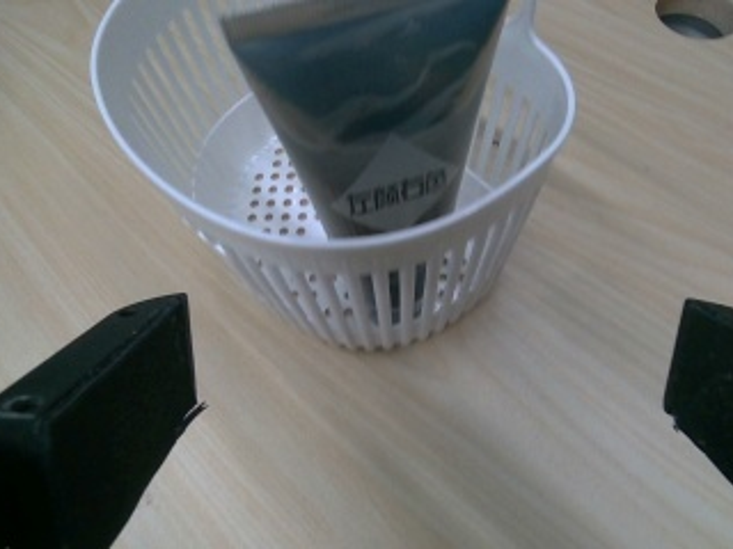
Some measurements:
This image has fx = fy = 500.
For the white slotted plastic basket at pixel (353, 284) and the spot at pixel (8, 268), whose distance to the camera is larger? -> the spot at pixel (8, 268)
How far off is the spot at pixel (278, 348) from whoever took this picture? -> approx. 0.220 meters
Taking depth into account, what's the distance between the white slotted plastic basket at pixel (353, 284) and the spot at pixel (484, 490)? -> approx. 0.102 meters
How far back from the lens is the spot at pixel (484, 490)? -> approx. 0.187 meters
